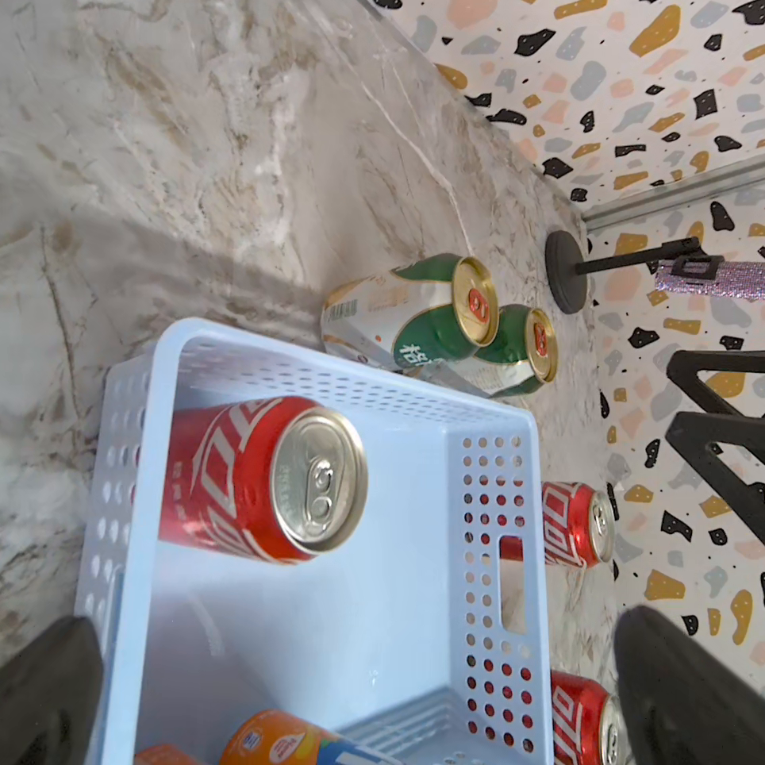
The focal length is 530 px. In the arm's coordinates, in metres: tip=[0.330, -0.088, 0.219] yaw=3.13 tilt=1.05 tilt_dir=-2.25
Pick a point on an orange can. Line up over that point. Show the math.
Orange can: at (282, 754)
Where the gripper would land: (2, 560)
Gap right in the image ≈ 0.123 m
Gap up in the image ≈ -0.090 m
Image right, in the arm's axes = (cos(yaw), sin(yaw)) = (cos(3.13), sin(3.13)) = (-1.000, 0.012)
Image up, in the arm's axes = (-sin(yaw), cos(yaw)) = (-0.012, -1.000)
Move = gap right · image right + gap up · image up = 0.123 · (-1.000, 0.012) + (-0.090) · (-0.012, -1.000) = (-0.122, 0.091) m
Goal = tip + move = (0.330, -0.088) + (-0.122, 0.091) = (0.208, 0.003) m
Length of the move = √((-0.122)² + 0.091²) = 0.152 m
Already lined up (within 0.02 m)? 0.152 ≥ 0.02, so no
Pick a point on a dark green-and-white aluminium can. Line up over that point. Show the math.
Dark green-and-white aluminium can: at (409, 317)
Where the gripper would land: (2, 560)
Gap right in the image ≈ 0.175 m
Gap up in the image ≈ 0.122 m
Image right, in the arm's axes = (cos(yaw), sin(yaw)) = (cos(3.13), sin(3.13)) = (-1.000, 0.012)
Image up, in the arm's axes = (-sin(yaw), cos(yaw)) = (-0.012, -1.000)
Move = gap right · image right + gap up · image up = 0.175 · (-1.000, 0.012) + 0.122 · (-0.012, -1.000) = (-0.176, -0.120) m
Goal = tip + move = (0.330, -0.088) + (-0.176, -0.120) = (0.154, -0.208) m
Length of the move = √((-0.176)² + (-0.120)²) = 0.213 m
Already lined up (within 0.02 m)? 0.213 ≥ 0.02, so no
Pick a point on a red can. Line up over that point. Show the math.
Red can: at (267, 459)
Where the gripper would land: (2, 560)
Gap right in the image ≈ 0.051 m
Gap up in the image ≈ 0.036 m
Image right, in the arm's axes = (cos(yaw), sin(yaw)) = (cos(3.13), sin(3.13)) = (-1.000, 0.012)
Image up, in the arm's axes = (-sin(yaw), cos(yaw)) = (-0.012, -1.000)
Move = gap right · image right + gap up · image up = 0.051 · (-1.000, 0.012) + 0.036 · (-0.012, -1.000) = (-0.051, -0.035) m
Goal = tip + move = (0.330, -0.088) + (-0.051, -0.035) = (0.279, -0.123) m
Length of the move = √((-0.051)² + (-0.035)²) = 0.062 m
Already lined up (within 0.02 m)? 0.062 ≥ 0.02, so no
